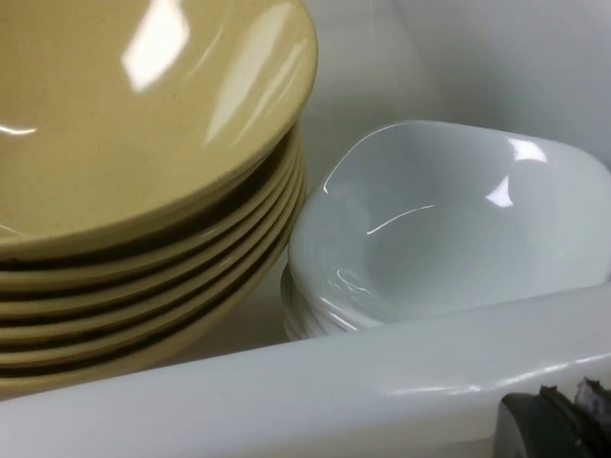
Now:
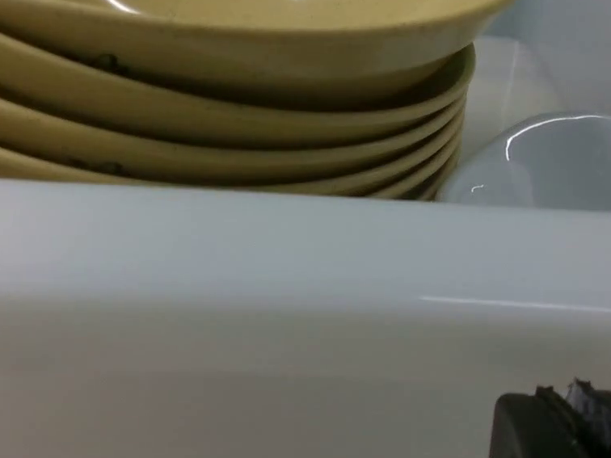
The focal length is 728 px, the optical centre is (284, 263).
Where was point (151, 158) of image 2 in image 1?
[62, 309]
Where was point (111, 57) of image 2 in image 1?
[14, 259]
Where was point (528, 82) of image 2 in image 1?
[382, 24]
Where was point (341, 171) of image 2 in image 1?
[205, 264]
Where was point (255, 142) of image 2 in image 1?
[134, 274]
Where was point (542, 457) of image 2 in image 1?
on the gripper
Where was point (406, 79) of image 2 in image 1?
[236, 187]
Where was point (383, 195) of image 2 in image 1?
[242, 265]
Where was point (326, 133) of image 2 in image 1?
[184, 252]
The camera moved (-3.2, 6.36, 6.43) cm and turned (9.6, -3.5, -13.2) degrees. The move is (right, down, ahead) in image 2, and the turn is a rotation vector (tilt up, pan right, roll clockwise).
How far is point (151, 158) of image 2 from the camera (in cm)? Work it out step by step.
In image 1: (62, 309)
Lens distortion: small
Without the rotation = (62, 309) rotated by (-9.6, 3.5, 13.2) degrees = (87, 383)
Shift in y = 383 − 158 = 225 px
Pixels from centre = 383 − 263 = 120 px
Depth = (focal length × move down − pixels from centre × move ahead) ÷ shift = (728 × 6.36 − 120 × 6.43) ÷ 225 = (4630.08 − 771.6) ÷ 225 = 3858.48 ÷ 225 = 17.1 cm
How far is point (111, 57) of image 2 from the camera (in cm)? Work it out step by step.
In image 1: (14, 259)
Lens distortion: small
Without the rotation = (14, 259) rotated by (-9.6, 3.5, 13.2) degrees = (56, 324)
Shift in y = 324 − 57 = 267 px
Pixels from centre = 324 − 263 = 61 px
Depth = (focal length × move down − pixels from centre × move ahead) ÷ shift = (728 × 6.36 − 61 × 6.43) ÷ 267 = (4630.08 − 392.23) ÷ 267 = 4237.85 ÷ 267 = 15.9 cm
